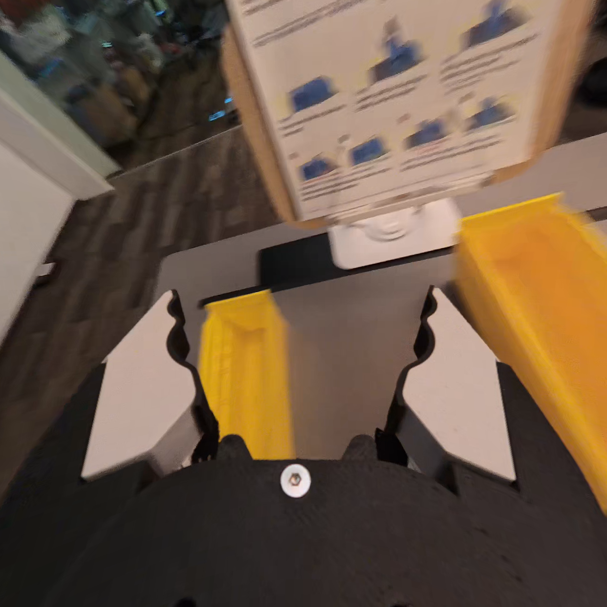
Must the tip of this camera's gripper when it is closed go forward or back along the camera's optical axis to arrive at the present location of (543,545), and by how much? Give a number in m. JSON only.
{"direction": "back", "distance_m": 0.108}

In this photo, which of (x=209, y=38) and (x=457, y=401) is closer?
(x=457, y=401)

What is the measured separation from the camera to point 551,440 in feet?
0.20

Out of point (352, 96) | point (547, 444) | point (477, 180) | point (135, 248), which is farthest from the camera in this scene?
point (135, 248)

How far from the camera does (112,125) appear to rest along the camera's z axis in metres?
2.68

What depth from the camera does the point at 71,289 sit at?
2.04m

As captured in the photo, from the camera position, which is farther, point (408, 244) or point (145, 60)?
point (145, 60)

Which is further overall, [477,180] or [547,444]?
[477,180]

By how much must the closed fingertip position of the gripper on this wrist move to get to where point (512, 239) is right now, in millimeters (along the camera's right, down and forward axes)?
(279, -71, 185)

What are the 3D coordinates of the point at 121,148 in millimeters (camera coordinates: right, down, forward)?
(-2177, -1855, 3052)

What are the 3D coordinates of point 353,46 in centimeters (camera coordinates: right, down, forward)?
(4.9, -25.2, 25.0)

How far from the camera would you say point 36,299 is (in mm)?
2130

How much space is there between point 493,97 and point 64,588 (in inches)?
16.65

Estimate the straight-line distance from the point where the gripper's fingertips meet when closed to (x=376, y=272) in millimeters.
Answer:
334

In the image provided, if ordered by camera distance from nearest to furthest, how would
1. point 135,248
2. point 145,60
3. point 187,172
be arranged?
point 135,248 → point 187,172 → point 145,60

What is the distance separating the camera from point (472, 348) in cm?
8.6

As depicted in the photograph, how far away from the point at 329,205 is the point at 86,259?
8.634 feet

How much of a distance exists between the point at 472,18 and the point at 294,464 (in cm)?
38.1

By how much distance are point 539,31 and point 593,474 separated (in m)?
0.39

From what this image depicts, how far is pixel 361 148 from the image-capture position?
0.31 metres

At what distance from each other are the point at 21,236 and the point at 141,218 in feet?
3.36

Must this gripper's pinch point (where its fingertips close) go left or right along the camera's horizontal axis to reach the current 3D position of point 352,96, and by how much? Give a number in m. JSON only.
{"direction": "right", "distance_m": 0.053}

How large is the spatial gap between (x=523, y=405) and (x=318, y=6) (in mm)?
345

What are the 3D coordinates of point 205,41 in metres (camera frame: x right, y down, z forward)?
(-1.348, -3.604, 3.508)

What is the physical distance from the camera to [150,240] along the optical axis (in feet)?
6.58

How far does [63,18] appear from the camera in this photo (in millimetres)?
2334

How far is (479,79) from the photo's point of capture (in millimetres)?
262
